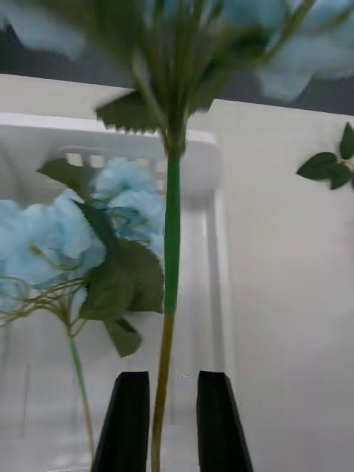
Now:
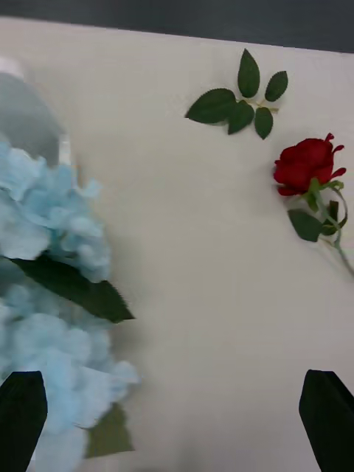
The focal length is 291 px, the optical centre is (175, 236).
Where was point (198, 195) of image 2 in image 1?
[310, 239]
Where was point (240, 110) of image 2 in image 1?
[341, 170]
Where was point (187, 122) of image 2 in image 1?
[297, 178]
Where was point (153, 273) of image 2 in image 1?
[276, 303]
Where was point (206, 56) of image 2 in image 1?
[310, 124]
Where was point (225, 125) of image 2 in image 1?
[328, 181]
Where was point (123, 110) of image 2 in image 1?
[248, 166]
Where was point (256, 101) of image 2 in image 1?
[351, 162]
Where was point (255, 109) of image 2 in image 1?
[352, 169]
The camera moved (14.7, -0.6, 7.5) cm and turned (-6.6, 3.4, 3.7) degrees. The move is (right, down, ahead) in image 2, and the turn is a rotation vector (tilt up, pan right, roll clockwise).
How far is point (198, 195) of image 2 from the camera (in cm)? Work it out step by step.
In image 1: (310, 239)
Lens distortion: small
Without the rotation = (310, 239) rotated by (6.6, -3.4, -3.7) degrees = (289, 198)
Parallax in x = 289 − 198 = 91 px
Pixels from centre = 289 − 175 = 114 px
Depth = (focal length × move right − pixels from centre × move ahead) / parallax = (291 × 14.7 − 114 × 7.5) / 91 = (4277.7 − 855) / 91 = 3422.7 / 91 = 37.6 cm
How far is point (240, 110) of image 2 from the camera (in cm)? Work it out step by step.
In image 1: (341, 170)
Lens distortion: small
Without the rotation = (341, 170) rotated by (6.6, -3.4, -3.7) degrees = (319, 126)
Parallax in x = 319 − 240 = 79 px
Pixels from centre = 319 − 175 = 144 px
Depth = (focal length × move right − pixels from centre × move ahead) / parallax = (291 × 14.7 − 144 × 7.5) / 79 = (4277.7 − 1080) / 79 = 3197.7 / 79 = 40.5 cm
